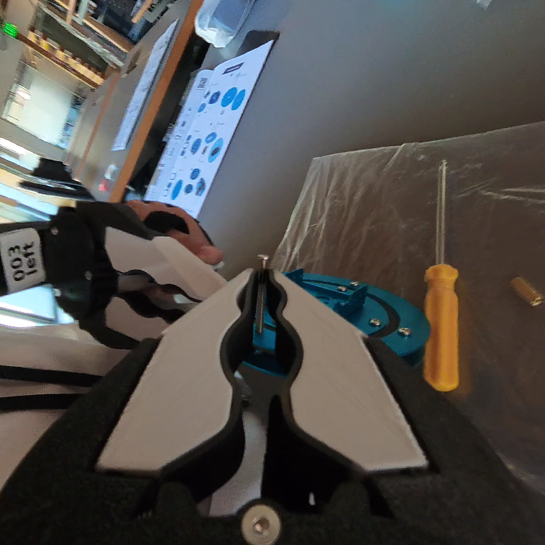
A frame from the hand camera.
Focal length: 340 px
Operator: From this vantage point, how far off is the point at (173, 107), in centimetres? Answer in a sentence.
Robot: By my estimate, the point at (173, 107) is 114.8cm from the camera.
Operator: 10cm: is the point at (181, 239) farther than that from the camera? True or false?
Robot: True.
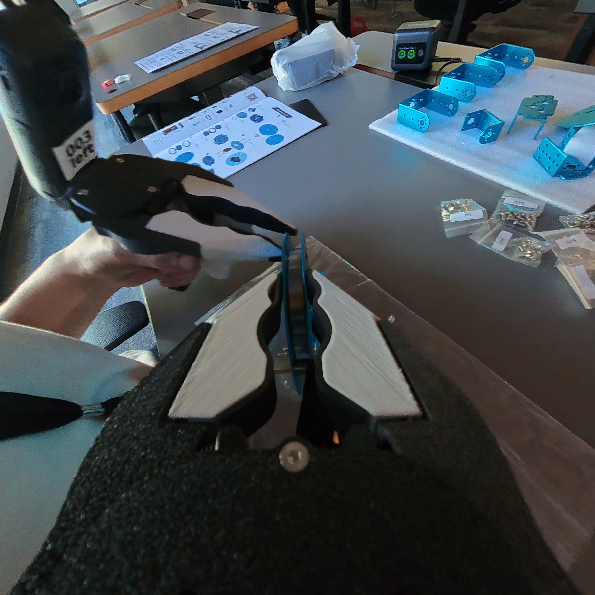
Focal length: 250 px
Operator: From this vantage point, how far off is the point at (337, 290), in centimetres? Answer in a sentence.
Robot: By my estimate, the point at (337, 290) is 11.4cm from the camera.
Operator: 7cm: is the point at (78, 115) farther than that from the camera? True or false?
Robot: True.
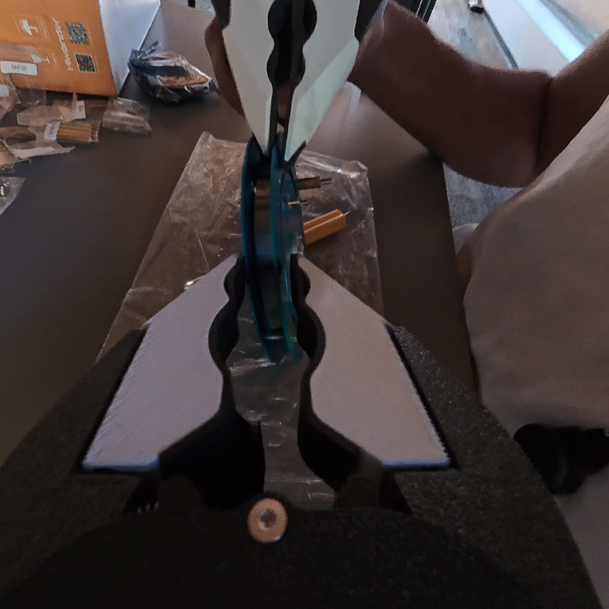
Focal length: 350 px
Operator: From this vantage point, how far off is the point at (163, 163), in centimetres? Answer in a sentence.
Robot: By my estimate, the point at (163, 163) is 30.7cm from the camera.
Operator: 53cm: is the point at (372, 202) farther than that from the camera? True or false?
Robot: False.
